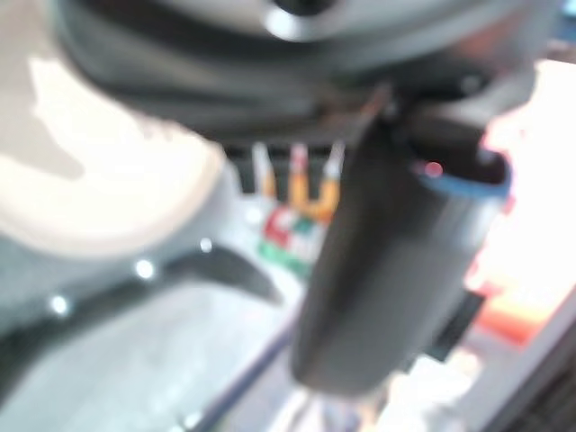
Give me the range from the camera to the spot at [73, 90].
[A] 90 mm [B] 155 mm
[B]
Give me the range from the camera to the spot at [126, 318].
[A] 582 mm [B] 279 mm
[B]
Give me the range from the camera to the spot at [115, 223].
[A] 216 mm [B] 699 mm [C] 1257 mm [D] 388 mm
[A]
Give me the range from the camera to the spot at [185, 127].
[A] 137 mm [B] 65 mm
[B]
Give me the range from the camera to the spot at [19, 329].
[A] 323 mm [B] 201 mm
[B]
